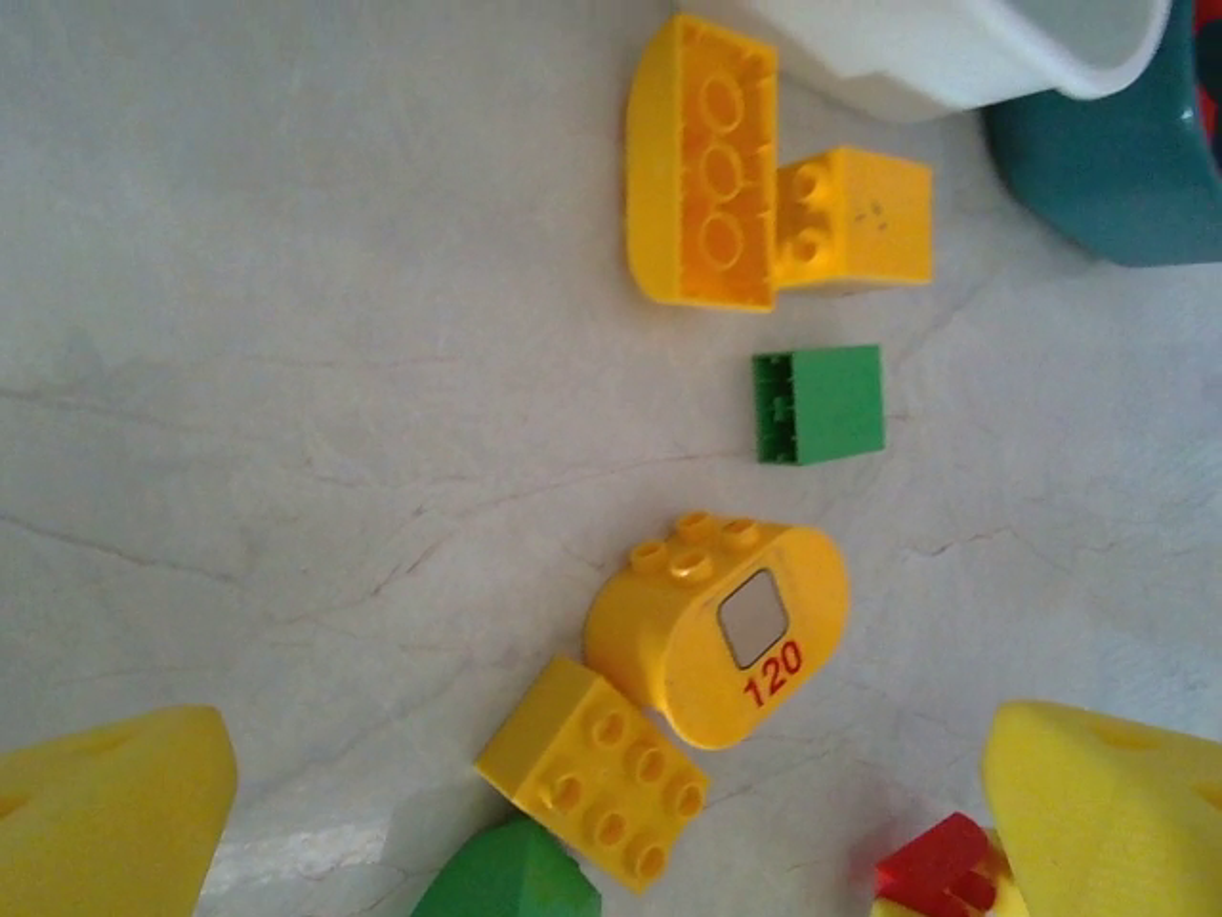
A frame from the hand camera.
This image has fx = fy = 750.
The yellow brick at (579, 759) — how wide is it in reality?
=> about 3.1 cm
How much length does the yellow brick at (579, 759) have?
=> about 5.0 cm
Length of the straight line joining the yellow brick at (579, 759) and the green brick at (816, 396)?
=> about 11.2 cm
